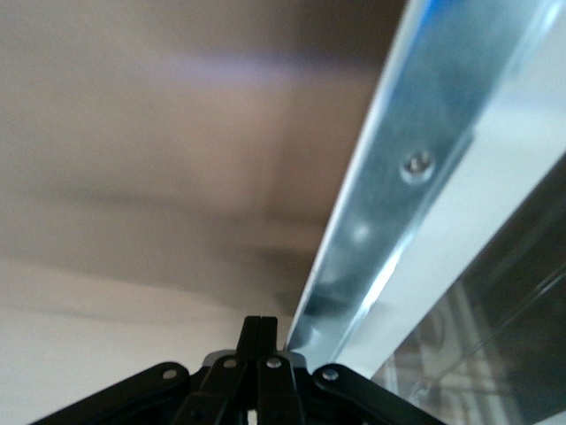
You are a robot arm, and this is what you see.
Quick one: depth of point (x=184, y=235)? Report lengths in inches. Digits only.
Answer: 5.6
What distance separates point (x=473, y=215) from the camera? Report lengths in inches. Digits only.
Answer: 4.6
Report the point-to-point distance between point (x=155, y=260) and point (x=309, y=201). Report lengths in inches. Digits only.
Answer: 3.1
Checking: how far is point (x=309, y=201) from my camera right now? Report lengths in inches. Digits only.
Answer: 5.0
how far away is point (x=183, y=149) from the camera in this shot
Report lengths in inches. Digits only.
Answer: 4.6
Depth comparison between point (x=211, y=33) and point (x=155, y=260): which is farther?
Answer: point (x=155, y=260)
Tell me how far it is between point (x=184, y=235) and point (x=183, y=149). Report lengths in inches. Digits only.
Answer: 1.7
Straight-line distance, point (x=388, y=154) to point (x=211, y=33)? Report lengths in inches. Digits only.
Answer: 2.2
